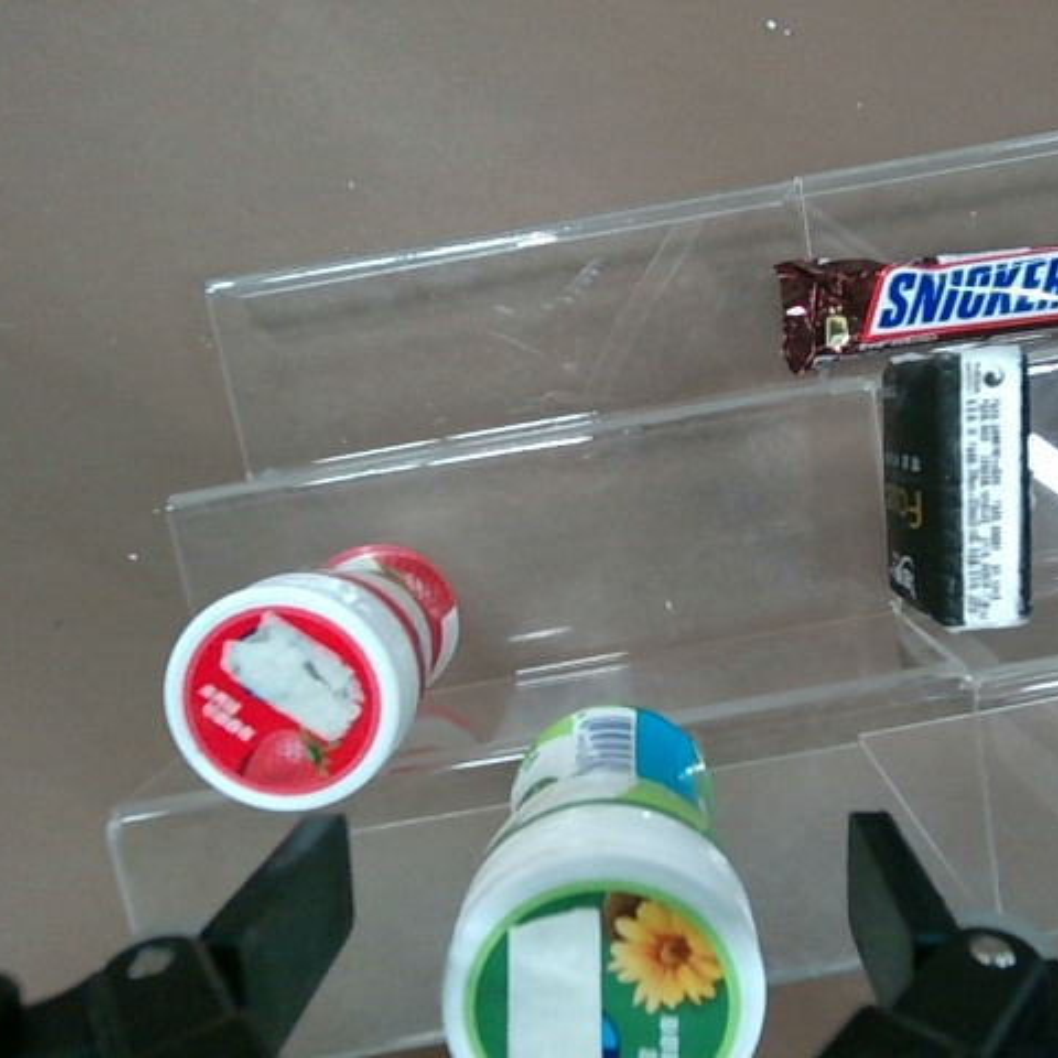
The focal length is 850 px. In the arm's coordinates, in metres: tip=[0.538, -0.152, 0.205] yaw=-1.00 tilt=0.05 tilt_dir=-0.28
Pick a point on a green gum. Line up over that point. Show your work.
Green gum: at (607, 937)
Where the gripper would land: (602, 822)
Offset right in the image ≈ 0.001 m
Offset up in the image ≈ -0.011 m
Image right, in the arm's axes = (cos(yaw), sin(yaw)) = (cos(-1.00), sin(-1.00)) = (0.540, -0.841)
Image up, in the arm's axes = (-sin(yaw), cos(yaw)) = (0.841, 0.540)
Move = offset right · image right + offset up · image up = 0.001 · (0.540, -0.841) + (-0.011) · (0.841, 0.540) = (-0.009, -0.007) m
Target = tip + move = (0.538, -0.152) + (-0.009, -0.007) = (0.529, -0.159) m
Distance to move = √((-0.009)² + (-0.007)²) = 0.011 m
Lined up before the move (within 0.02 m)? 0.011 < 0.02, so yes
